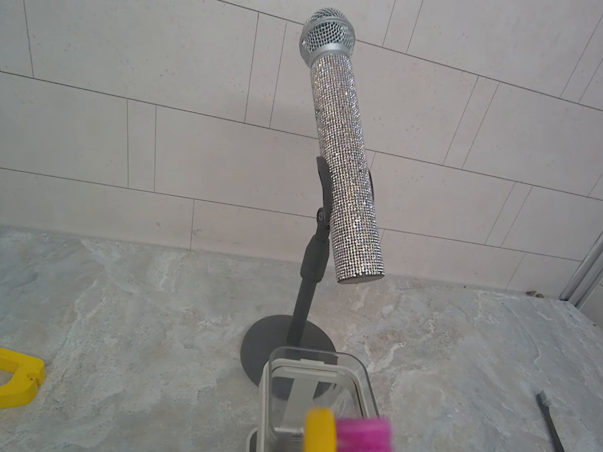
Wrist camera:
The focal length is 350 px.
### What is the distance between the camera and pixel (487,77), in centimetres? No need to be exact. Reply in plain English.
From the viewpoint of this photo, pixel (487,77) is 52 centimetres away.

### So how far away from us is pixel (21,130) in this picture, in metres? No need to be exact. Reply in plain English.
From the viewpoint of this photo, pixel (21,130) is 0.47 metres away.

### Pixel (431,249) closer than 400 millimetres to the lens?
no

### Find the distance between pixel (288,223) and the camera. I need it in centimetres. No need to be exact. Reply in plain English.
Pixel (288,223) lies at roughly 57 centimetres from the camera.

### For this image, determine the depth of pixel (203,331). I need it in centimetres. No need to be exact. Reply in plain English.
From the viewpoint of this photo, pixel (203,331) is 40 centimetres away.

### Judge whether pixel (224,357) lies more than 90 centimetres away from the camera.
no

